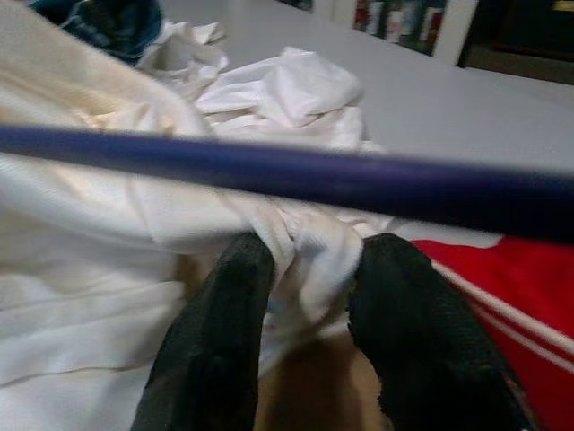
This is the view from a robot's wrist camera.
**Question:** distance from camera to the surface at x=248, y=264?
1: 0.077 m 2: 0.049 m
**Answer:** 1

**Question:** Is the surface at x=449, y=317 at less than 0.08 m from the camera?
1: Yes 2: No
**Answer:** 1

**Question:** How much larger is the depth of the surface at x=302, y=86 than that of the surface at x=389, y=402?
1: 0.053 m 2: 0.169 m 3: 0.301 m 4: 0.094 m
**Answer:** 3

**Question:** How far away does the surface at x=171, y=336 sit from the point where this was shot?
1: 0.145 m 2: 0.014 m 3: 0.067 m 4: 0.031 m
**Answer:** 3

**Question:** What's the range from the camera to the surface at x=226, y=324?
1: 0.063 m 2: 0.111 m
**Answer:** 1

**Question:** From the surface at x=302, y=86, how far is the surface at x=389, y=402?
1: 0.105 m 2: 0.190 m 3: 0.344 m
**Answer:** 3

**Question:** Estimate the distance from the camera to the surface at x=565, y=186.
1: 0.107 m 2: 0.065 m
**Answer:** 2

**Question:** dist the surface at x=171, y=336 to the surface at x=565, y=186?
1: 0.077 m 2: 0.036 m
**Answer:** 1

